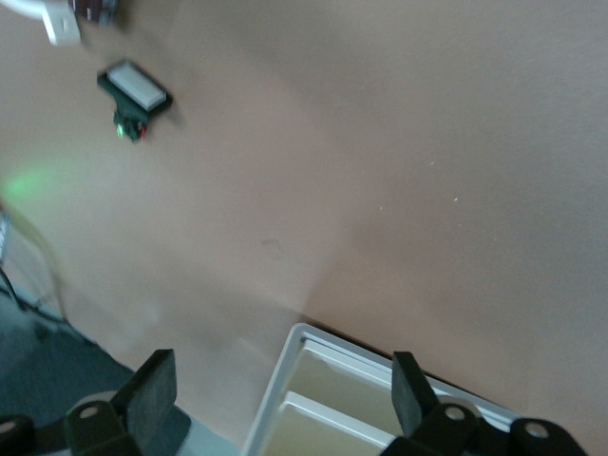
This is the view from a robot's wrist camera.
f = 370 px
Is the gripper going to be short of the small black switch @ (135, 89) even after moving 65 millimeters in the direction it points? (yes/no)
yes

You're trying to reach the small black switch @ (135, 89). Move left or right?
left

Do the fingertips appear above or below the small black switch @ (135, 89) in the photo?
below

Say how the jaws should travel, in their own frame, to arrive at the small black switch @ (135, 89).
left 128 millimeters, up 165 millimeters and forward 145 millimeters

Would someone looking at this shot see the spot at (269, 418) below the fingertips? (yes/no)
yes

